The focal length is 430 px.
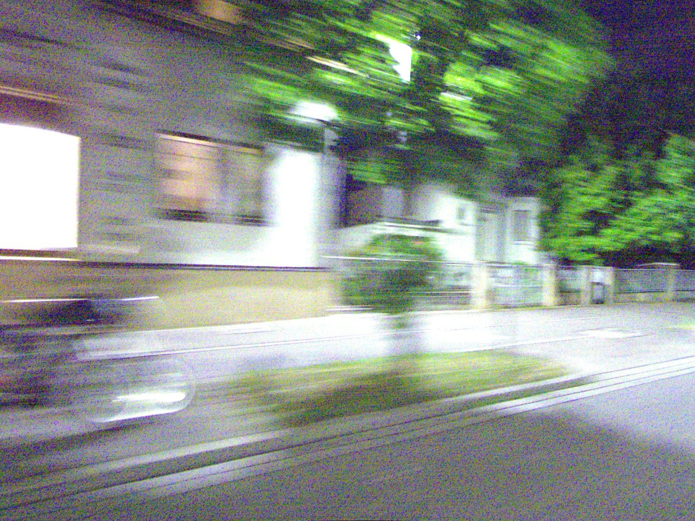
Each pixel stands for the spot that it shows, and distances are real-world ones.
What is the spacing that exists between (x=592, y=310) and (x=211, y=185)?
1012cm

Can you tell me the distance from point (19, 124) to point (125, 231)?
82.5 inches

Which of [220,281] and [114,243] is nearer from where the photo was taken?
[114,243]

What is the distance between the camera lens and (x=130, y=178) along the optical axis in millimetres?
7370

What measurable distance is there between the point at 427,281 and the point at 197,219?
4.82 metres

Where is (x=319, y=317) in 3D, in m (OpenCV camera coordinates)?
(-0.56, 1.12, 8.76)

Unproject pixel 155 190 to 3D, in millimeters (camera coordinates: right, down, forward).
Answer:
(-3314, -1161, 7544)

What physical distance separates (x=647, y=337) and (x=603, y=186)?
273 inches

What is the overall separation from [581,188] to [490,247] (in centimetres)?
540

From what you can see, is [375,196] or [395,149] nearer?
[395,149]

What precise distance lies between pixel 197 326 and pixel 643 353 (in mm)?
7489

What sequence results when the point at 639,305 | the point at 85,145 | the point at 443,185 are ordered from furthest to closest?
1. the point at 639,305
2. the point at 85,145
3. the point at 443,185

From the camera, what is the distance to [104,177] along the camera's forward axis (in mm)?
7199

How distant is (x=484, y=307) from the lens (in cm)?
1114

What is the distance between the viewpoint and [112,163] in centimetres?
723

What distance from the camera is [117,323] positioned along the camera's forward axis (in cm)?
375

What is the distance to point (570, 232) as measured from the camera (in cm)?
1596

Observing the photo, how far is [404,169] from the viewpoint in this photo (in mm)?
4466

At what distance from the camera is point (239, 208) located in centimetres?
853

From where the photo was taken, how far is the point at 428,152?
4.50 m

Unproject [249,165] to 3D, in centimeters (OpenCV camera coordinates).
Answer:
(-194, -181, 856)

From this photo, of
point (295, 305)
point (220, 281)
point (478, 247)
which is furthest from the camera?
point (478, 247)
